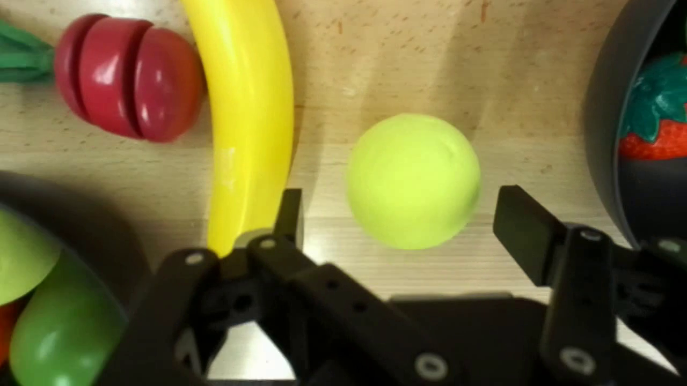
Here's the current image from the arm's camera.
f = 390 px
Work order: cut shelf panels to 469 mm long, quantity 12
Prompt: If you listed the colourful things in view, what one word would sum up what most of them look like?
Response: Produce

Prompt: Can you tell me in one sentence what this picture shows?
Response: A black gripper is poised over a wooden surface with a yellow-green ball, a yellow banana, a red sliced toy vegetable with a green top, and dark bowls holding other colourful pieces.

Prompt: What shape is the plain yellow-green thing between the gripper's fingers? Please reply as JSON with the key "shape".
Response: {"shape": "round"}

Prompt: depth from camera for the red strawberry @ x=657, y=131
Measure in cm.
Response: 19.1

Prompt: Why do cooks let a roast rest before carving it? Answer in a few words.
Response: To keep the juices in

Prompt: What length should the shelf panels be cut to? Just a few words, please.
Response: 469 mm

Prompt: If you measured from the camera, would the yellow-green ball @ x=413, y=182 or the point at x=533, y=143 be closer?
Response: yellow-green ball @ x=413, y=182

